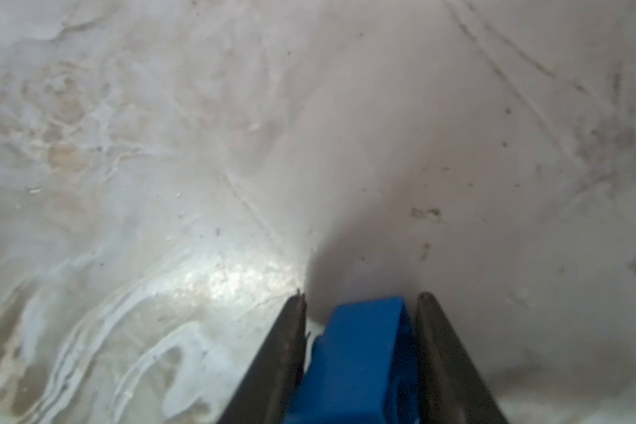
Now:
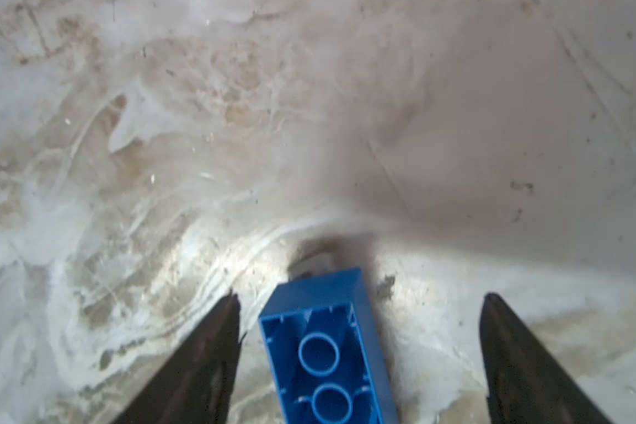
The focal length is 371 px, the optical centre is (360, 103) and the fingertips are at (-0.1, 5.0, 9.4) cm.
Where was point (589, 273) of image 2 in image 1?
[528, 318]
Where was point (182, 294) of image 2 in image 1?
[32, 385]
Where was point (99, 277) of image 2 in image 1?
out of view
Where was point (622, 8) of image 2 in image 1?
out of view
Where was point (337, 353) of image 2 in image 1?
out of view
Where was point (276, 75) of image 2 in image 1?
[101, 101]
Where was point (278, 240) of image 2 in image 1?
[134, 310]
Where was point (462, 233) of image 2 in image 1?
[357, 281]
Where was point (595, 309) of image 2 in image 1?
[539, 364]
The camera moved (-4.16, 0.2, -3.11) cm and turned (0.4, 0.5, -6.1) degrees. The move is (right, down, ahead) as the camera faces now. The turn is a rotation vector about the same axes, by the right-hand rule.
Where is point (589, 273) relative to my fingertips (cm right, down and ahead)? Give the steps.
In image 1: (528, 318)
Lens distortion: small
Corrected for the turn = (528, 318) rotated by (-0.4, -0.5, 6.1) degrees = (501, 337)
Disparity in x = 501 - 589 = -88 px
Pixels from centre = 501 - 360 = 141 px
Depth = (focal length · move right - pixels from centre · move ahead) / disparity = (371 · (-4.16) - 141 · (-3.11)) / (-88) = (-1543.36 - (-438.51)) / (-88) = -1104.85 / (-88) = 12.6 cm
Right of the camera ≈ 7.9 cm
Down from the camera ≈ 5.4 cm
From the fingertips = (right, down, depth) - fingertips = (7.9, 5.4, 12.6) - (-0.1, 5.0, 9.4) = (8.0, 0.4, 3.2) cm
Would closing now pinch that exact spot? no
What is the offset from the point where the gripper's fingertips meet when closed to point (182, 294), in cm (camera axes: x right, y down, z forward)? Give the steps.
In image 1: (32, 385)
Lens distortion: small
Corrected for the turn = (32, 385) rotated by (-0.4, -0.5, 6.1) degrees = (-4, 354)
Disparity in x = -4 - 182 = -186 px
Pixels from centre = -4 - 360 = -364 px
Depth = (focal length · move right - pixels from centre · move ahead) / disparity = (371 · (-4.16) - (-364) · (-3.11)) / (-186) = (-1543.36 - 1132.04) / (-186) = -2675.4 / (-186) = 14.4 cm
Right of the camera ≈ -6.9 cm
Down from the camera ≈ 6.9 cm
From the fingertips = (right, down, depth) - fingertips = (-6.9, 6.9, 14.4) - (-0.1, 5.0, 9.4) = (-6.8, 1.9, 5.0) cm
Would closing now pinch that exact spot? no
